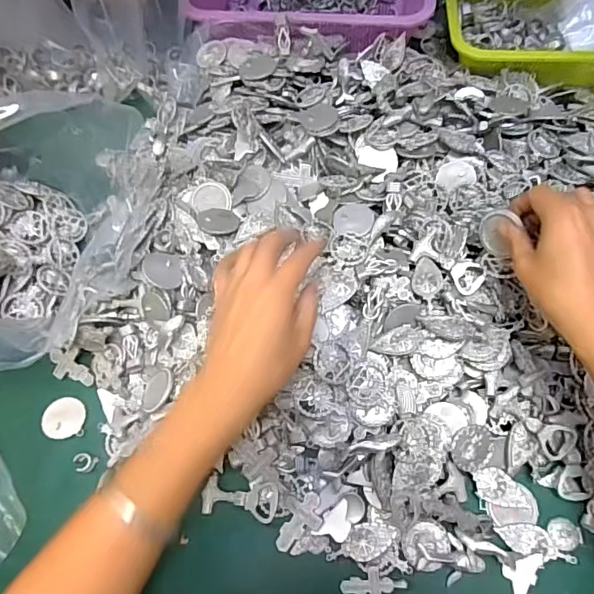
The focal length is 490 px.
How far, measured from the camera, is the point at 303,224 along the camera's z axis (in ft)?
1.446

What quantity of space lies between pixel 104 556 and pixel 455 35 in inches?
23.38

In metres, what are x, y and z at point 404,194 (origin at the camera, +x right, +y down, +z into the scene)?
(0.101, -0.095, 0.455)

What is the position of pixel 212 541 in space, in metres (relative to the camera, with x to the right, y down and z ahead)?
(-0.067, 0.196, 0.391)

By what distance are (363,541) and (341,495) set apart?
0.124 feet

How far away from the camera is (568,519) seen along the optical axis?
0.378m

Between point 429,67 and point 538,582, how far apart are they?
0.513 metres

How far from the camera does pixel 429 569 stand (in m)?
0.369

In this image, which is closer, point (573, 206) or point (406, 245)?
point (573, 206)

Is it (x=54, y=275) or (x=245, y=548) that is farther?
(x=54, y=275)

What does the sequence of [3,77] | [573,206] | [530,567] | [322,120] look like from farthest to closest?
1. [3,77]
2. [322,120]
3. [530,567]
4. [573,206]

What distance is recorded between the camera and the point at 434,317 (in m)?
0.403

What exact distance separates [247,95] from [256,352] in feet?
1.061

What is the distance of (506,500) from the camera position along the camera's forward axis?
1.256 feet

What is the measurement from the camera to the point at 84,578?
290 millimetres

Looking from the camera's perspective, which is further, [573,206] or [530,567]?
[530,567]

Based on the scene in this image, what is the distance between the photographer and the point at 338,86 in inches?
20.30

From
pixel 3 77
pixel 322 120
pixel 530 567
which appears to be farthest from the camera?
pixel 3 77

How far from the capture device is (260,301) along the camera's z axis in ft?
1.047

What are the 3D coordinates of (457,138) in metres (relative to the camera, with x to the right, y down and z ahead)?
(0.154, -0.152, 0.466)

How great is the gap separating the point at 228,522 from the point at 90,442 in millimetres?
141

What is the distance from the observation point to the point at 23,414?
436 mm

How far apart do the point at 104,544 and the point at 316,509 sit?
161 mm
